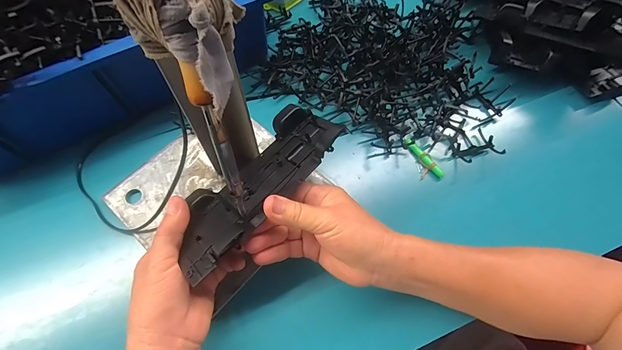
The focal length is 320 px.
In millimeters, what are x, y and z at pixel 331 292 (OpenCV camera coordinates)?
(22, 126, 341)

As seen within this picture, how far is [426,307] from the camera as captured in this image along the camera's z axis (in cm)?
31.9

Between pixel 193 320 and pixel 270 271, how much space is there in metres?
0.096

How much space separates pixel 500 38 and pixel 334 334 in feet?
1.347

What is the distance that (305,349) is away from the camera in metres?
0.325

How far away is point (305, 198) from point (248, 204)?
0.179 ft

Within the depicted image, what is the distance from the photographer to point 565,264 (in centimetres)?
28.3

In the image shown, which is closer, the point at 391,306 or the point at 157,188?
the point at 391,306

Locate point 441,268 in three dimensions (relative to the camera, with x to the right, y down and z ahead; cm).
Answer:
(11.1, 8.0, 27.1)

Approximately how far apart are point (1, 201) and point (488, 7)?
735mm

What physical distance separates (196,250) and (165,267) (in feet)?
0.089

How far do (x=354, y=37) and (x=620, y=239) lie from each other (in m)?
0.490

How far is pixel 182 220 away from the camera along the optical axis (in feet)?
0.923

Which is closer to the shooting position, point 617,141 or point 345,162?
point 345,162

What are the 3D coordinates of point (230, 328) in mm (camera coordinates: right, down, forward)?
(-79, 152, 315)

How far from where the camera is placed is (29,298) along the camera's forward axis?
1.080 feet

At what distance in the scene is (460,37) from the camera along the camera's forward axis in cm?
47.7

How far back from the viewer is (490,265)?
0.278m

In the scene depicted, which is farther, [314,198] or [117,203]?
[117,203]

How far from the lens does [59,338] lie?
1.015 ft

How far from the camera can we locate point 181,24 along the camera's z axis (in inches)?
7.04

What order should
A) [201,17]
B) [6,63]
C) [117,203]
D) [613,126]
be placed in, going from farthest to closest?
[613,126] > [117,203] > [6,63] > [201,17]

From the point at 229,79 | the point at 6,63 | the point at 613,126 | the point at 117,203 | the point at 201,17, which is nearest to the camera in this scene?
the point at 201,17
